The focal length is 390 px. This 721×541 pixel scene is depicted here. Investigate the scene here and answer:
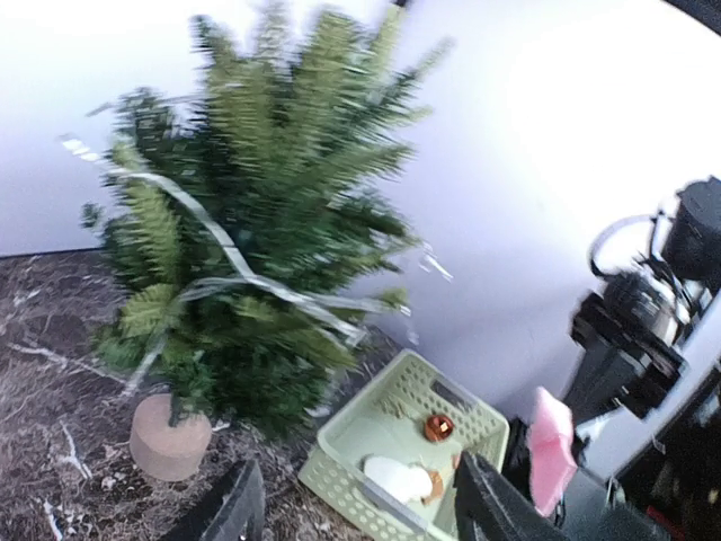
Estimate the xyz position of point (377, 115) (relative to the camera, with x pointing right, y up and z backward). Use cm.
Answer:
(1.5, 8.8, -20.6)

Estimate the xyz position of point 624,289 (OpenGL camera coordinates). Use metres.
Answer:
(0.149, -0.009, -0.174)

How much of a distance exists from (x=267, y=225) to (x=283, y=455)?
0.325m

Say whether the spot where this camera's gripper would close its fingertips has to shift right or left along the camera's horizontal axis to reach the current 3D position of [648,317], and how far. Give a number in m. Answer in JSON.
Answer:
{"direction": "right", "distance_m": 0.157}

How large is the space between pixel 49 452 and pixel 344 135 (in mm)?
372

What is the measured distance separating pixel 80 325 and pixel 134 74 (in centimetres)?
36.2

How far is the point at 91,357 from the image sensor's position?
1.243 ft

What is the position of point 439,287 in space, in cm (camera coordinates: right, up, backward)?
(19.0, -3.4, -81.1)

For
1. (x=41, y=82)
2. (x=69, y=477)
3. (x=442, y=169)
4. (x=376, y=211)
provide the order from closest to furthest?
(x=376, y=211), (x=69, y=477), (x=41, y=82), (x=442, y=169)

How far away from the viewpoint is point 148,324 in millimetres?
161

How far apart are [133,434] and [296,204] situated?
0.276m

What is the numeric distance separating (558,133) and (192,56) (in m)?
0.676

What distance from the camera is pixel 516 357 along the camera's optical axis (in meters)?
0.737

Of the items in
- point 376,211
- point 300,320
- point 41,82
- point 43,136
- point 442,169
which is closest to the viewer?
point 300,320

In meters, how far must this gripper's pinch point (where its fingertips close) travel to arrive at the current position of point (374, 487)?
0.283

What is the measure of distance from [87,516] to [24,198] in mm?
443

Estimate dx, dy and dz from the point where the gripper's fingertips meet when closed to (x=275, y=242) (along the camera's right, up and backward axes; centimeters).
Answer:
(-4.2, 6.9, -10.6)

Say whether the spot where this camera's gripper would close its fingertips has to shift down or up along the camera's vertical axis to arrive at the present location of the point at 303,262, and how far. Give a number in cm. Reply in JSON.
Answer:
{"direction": "up", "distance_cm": 5.9}

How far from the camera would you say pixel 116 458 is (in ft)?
0.978

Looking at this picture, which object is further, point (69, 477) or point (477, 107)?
point (477, 107)

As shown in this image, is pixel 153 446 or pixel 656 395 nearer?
pixel 656 395

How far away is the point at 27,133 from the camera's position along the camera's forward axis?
37.1 cm

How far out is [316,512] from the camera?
362 mm

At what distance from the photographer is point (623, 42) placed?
545mm

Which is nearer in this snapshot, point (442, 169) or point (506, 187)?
point (506, 187)

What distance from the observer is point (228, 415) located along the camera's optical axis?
0.226 meters

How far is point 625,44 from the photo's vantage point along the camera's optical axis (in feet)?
1.782
